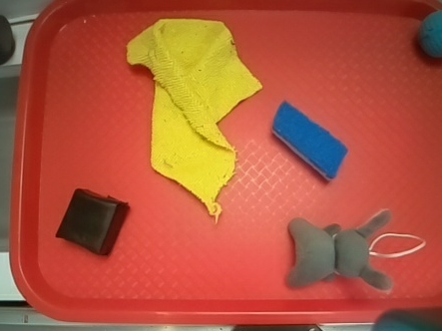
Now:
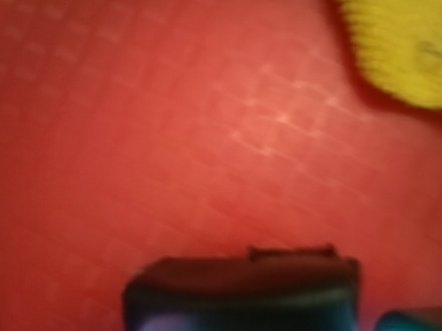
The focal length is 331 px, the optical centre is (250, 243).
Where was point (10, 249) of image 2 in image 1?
[52, 178]
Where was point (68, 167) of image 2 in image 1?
[76, 162]
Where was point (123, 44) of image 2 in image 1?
[101, 137]
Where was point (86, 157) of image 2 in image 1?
[82, 161]
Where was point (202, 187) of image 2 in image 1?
[107, 179]
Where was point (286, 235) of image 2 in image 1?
[123, 197]
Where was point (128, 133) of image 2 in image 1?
[94, 159]
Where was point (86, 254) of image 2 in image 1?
[72, 186]
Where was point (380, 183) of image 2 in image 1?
[151, 192]
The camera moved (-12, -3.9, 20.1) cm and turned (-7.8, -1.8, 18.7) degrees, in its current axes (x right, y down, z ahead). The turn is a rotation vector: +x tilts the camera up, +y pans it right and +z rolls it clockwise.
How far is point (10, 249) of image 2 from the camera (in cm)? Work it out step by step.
Match in image 1: (52, 178)
Lens distortion: too large to triangulate
Depth: about 7.7 cm
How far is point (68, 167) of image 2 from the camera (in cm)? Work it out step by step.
Match in image 1: (76, 162)
Lens distortion: too large to triangulate
Depth: about 7.5 cm
